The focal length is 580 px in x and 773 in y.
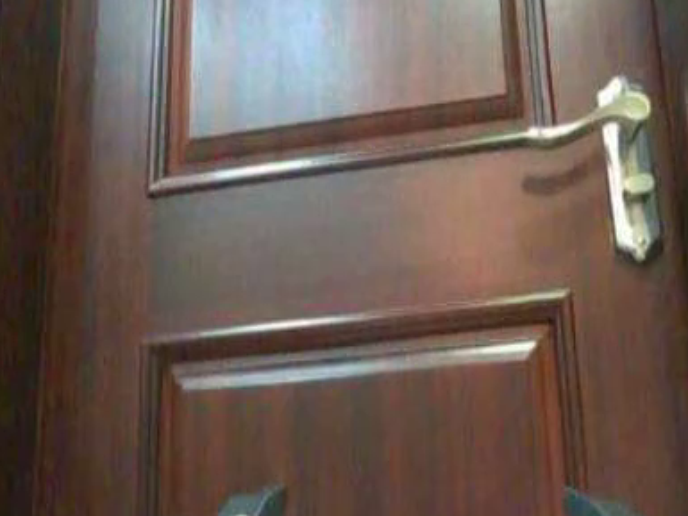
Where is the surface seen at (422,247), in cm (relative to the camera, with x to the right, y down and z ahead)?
(8.0, -0.8, 58.3)

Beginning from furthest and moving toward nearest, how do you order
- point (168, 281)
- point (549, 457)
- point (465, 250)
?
point (168, 281) > point (465, 250) > point (549, 457)

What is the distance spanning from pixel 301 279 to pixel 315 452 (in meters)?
0.132

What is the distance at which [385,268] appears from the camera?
0.587m

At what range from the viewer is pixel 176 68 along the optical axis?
0.690m

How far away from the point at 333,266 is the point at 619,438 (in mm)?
302

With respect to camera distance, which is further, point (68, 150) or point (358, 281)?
point (68, 150)

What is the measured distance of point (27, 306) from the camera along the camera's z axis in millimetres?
623

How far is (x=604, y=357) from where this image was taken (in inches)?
20.63

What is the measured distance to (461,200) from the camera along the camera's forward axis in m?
0.585

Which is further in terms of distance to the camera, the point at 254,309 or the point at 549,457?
the point at 254,309

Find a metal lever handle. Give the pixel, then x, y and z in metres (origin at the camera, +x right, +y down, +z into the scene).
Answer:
(624,108), at (0.265, -0.107, 0.532)

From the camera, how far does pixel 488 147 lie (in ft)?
1.942

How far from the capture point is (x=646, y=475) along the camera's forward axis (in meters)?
0.495

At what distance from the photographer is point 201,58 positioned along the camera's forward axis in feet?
2.257

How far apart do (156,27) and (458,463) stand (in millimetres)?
504

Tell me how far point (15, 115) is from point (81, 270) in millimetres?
133

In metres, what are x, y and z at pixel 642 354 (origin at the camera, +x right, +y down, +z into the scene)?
(0.280, 0.067, 0.517)
